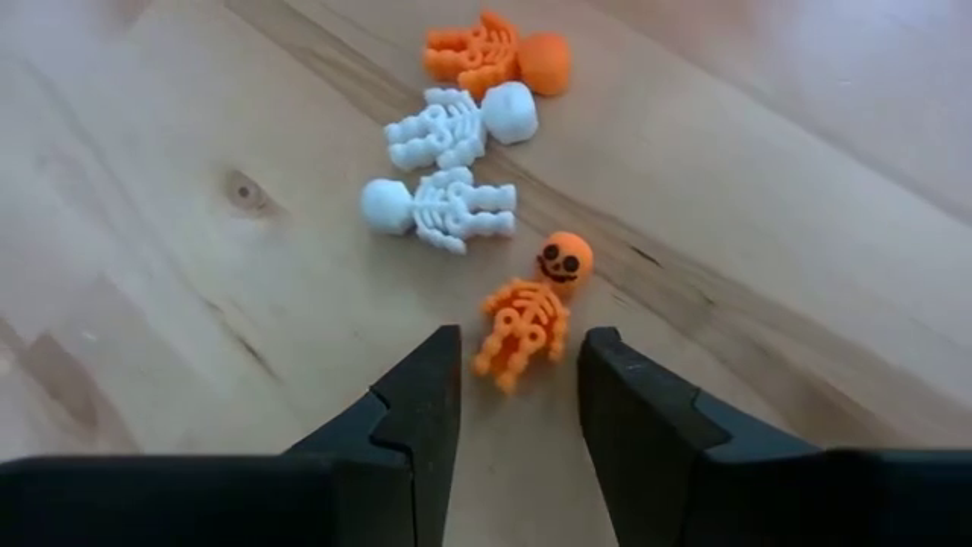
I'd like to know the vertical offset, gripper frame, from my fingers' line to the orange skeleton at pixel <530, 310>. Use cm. About 1.3 cm up.
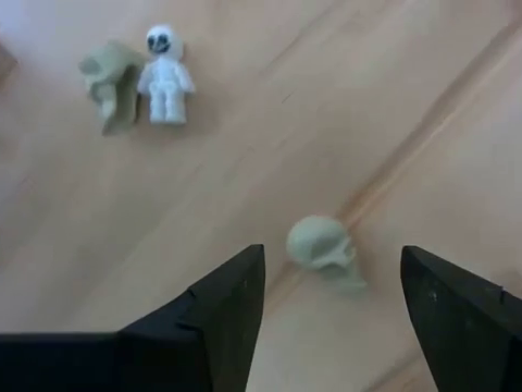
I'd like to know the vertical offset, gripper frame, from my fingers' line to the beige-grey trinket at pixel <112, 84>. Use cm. About 5.1 cm up.
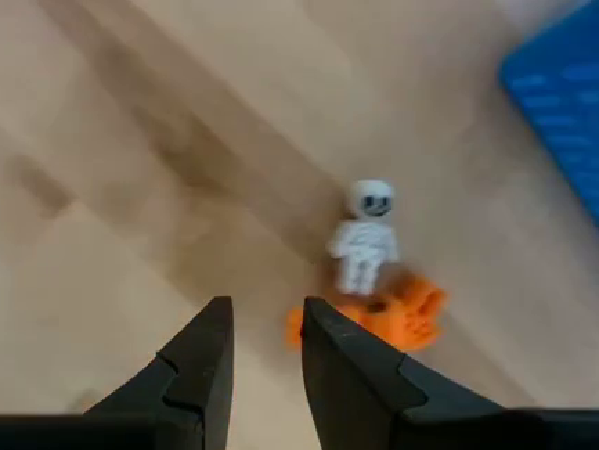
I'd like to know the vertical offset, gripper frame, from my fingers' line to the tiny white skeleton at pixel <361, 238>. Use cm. About 1.0 cm up.
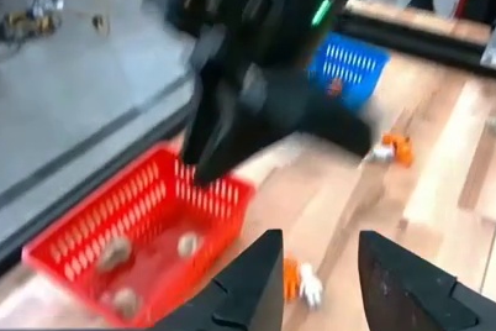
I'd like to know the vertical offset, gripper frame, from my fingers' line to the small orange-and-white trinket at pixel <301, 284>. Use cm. About 14.2 cm down.
